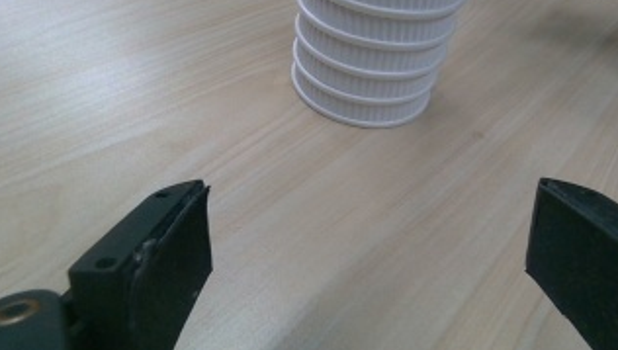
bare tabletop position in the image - 108,59
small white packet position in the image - not in view
